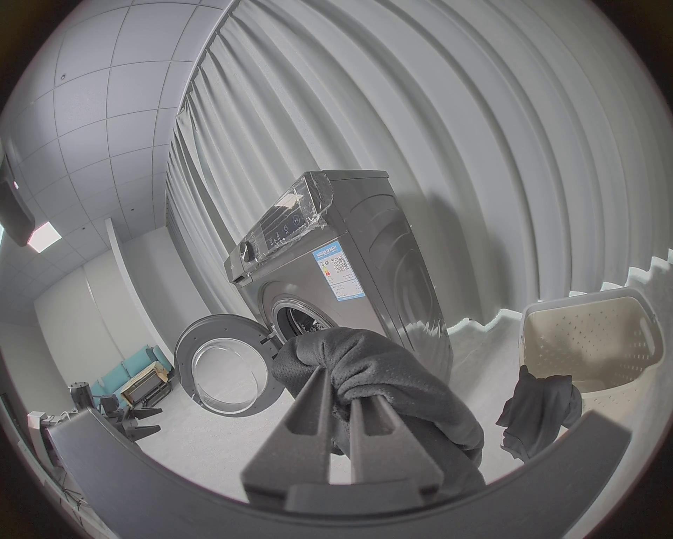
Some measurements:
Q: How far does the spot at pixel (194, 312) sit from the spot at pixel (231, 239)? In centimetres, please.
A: 314.3 centimeters.
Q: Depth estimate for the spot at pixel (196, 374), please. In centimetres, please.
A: 53.2 centimeters.
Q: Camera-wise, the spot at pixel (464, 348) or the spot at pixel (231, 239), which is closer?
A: The spot at pixel (464, 348).
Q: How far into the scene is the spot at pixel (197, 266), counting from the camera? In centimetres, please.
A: 235.4 centimeters.
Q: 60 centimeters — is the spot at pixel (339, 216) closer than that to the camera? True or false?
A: True.
